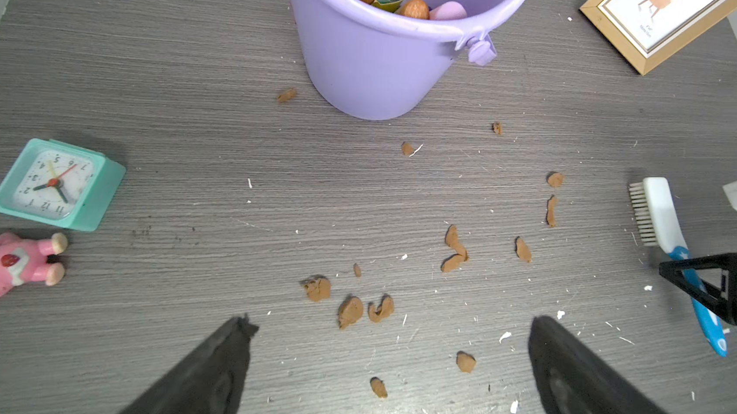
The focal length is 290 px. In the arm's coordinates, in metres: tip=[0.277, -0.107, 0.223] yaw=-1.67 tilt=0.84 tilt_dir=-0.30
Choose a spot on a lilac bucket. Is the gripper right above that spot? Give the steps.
Lilac bucket: pixel (378, 57)
Going straight down, the gripper lands at: (339, 302)
Error right in the picture ≈ 0.010 m
Error up in the picture ≈ 0.158 m
Picture right, in the arm's axes = (cos(yaw), sin(yaw)) = (cos(-1.67), sin(-1.67)) = (-0.099, -0.995)
Picture up, in the arm's axes = (-sin(yaw), cos(yaw)) = (0.995, -0.099)
Move = error right × picture right + error up × picture up = 0.010 × (-0.099, -0.995) + 0.158 × (0.995, -0.099) = (0.156, -0.026) m
Goal = tip + move = (0.277, -0.107) + (0.156, -0.026) = (0.433, -0.133) m
Length of the move = √(0.156² + (-0.026)²) = 0.158 m
Lined up (within 0.02 m)? 0.158 ≥ 0.02, so no
